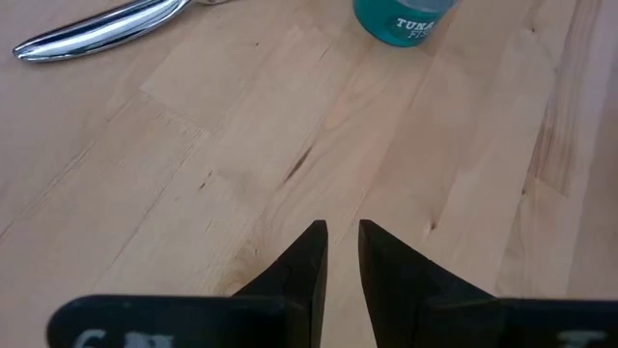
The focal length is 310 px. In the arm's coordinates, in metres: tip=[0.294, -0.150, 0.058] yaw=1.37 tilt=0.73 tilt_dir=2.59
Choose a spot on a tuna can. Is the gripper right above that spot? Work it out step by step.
Tuna can: at (401, 19)
Going straight down, the gripper lands at: (297, 249)
Error right in the picture: about 0.059 m
Error up in the picture: about 0.142 m
Picture right, in the arm's axes = (cos(yaw), sin(yaw)) = (cos(1.37), sin(1.37)) = (0.199, 0.980)
Picture up, in the arm's axes = (-sin(yaw), cos(yaw)) = (-0.980, 0.199)
Move = error right * picture right + error up * picture up = 0.059 * (0.199, 0.980) + 0.142 * (-0.980, 0.199) = (-0.127, 0.086) m
New position = tip + move = (0.294, -0.150) + (-0.127, 0.086) = (0.167, -0.064) m
Distance to move = sqrt((-0.127)^2 + 0.086^2) = 0.153 m
Lined up (within 0.02 m)? 0.153 >= 0.02, so no
